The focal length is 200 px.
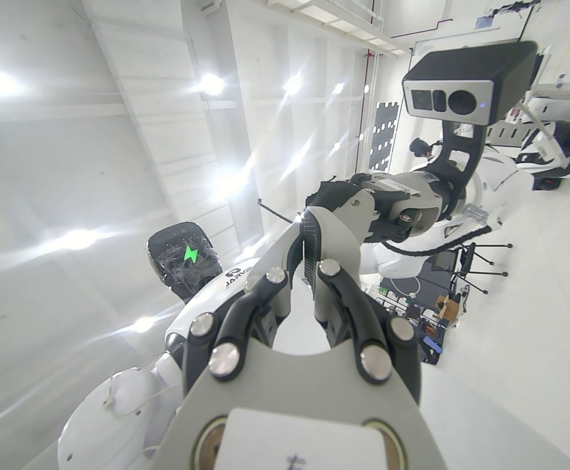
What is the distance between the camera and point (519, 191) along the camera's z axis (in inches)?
8.37

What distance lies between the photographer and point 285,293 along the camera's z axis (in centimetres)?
8.4

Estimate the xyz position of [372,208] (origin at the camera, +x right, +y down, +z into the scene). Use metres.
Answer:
(0.053, -0.008, 0.151)

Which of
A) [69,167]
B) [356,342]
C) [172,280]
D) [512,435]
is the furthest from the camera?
[69,167]

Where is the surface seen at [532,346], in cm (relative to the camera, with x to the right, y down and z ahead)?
(186.0, 102.7, 159.1)

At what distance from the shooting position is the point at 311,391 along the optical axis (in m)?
0.052

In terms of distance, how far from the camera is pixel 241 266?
45.9 cm

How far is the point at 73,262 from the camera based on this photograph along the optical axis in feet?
8.286

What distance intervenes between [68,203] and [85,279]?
1.017 metres

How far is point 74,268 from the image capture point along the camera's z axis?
2.541m

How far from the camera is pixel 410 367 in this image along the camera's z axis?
0.198 ft

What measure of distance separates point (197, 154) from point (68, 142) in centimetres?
139.0

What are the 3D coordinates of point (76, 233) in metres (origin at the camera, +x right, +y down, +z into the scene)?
(-2.865, 0.173, 2.518)

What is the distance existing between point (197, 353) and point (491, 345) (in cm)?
330.2

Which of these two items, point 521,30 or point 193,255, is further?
point 521,30

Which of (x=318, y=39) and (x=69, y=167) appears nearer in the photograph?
(x=69, y=167)

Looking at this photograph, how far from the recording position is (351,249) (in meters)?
0.098

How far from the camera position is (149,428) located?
0.299 meters

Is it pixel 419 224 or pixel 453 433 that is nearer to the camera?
pixel 419 224

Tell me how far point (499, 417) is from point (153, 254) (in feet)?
2.432

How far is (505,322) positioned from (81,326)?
5.217 m

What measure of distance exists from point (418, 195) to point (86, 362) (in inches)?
182.71

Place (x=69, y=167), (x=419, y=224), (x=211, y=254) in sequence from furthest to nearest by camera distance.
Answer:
(x=69, y=167) > (x=211, y=254) > (x=419, y=224)
